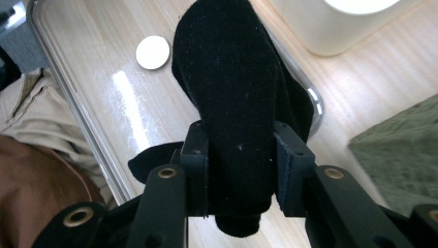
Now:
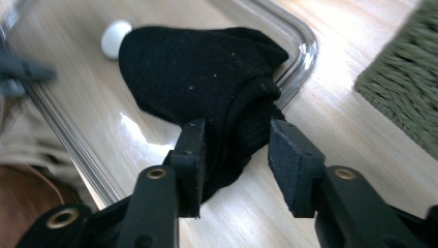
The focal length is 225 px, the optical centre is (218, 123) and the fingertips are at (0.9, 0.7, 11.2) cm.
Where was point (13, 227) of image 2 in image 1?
[46, 207]
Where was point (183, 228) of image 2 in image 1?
[192, 230]
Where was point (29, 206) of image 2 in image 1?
[58, 190]
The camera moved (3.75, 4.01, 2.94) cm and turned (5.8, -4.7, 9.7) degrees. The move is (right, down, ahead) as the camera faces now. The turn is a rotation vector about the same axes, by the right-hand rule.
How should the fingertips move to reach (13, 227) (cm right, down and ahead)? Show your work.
In image 1: (46, 207)
Lens distortion: small
With the camera's turn undone = (46, 207) rotated by (-5.8, 4.7, -9.7) degrees = (84, 255)
Parallax in x = 84 - 13 = 71 px
Pixels from centre = 84 - 218 = -134 px
Depth = (focal length · move right - pixels from centre · move ahead) / parallax = (225 · 3.75 - (-134) · 2.94) / 71 = (843.75 - (-393.96)) / 71 = 1237.71 / 71 = 17.4 cm
Right of the camera = (x - centre x) · depth / focal length = (13 - 218) · 17.4 / 225 = -15.9 cm
Down from the camera = (y - centre y) · depth / focal length = (227 - 123) · 17.4 / 225 = 8.0 cm
Offset = (right, down, depth) - fingertips = (-15.9, 8.0, 17.4) - (0.9, 0.7, 11.2) = (-16.8, 7.3, 6.2) cm
Is that point where the fingertips would close? no
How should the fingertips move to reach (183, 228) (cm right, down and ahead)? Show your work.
In image 1: (192, 230)
Lens distortion: small
With the camera's turn undone = (192, 230) rotated by (-5.8, 4.7, -9.7) degrees = (231, 260)
Parallax in x = 231 - 183 = 48 px
Pixels from centre = 231 - 218 = 13 px
Depth = (focal length · move right - pixels from centre · move ahead) / parallax = (225 · 3.75 - 13 · 2.94) / 48 = (843.75 - 38.22) / 48 = 805.53 / 48 = 16.8 cm
Right of the camera = (x - centre x) · depth / focal length = (183 - 218) · 16.8 / 225 = -2.6 cm
Down from the camera = (y - centre y) · depth / focal length = (228 - 123) · 16.8 / 225 = 7.8 cm
Offset = (right, down, depth) - fingertips = (-2.6, 7.8, 16.8) - (0.9, 0.7, 11.2) = (-3.5, 7.1, 5.6) cm
Is that point where the fingertips would close? no
